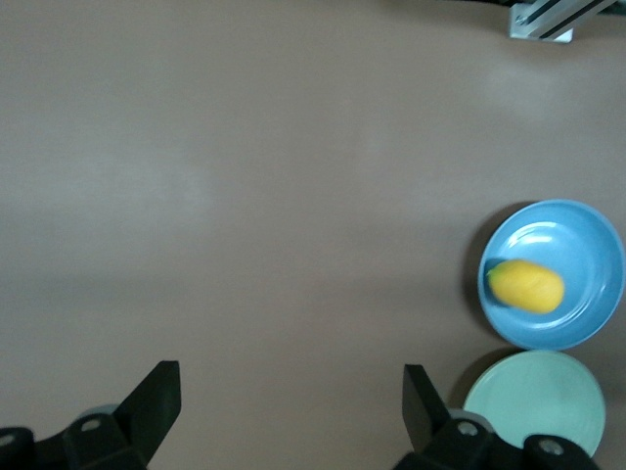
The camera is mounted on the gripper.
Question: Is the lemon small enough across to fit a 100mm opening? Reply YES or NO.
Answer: YES

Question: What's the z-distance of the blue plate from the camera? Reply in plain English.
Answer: The range from the camera to the blue plate is 506mm.

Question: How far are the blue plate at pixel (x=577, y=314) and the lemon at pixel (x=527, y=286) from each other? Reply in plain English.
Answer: The vector from the blue plate to the lemon has a length of 126mm.

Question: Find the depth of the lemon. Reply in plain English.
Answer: The camera sees the lemon at a depth of 447mm.

